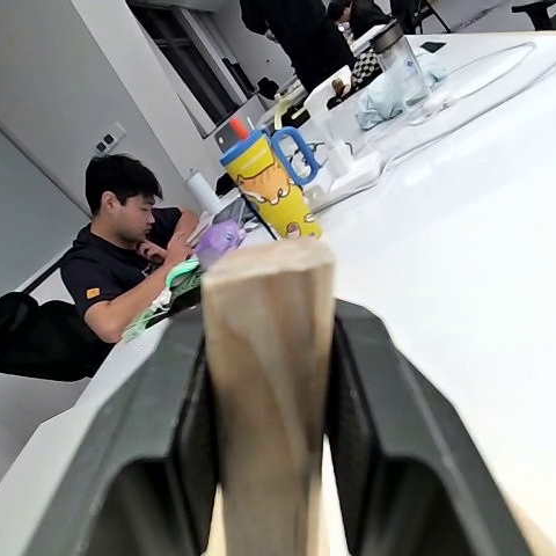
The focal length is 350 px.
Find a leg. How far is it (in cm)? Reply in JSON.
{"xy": [268, 382], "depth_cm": 6.7}
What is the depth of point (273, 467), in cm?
7.4
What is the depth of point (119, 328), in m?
0.944
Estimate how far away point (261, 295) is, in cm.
6.2
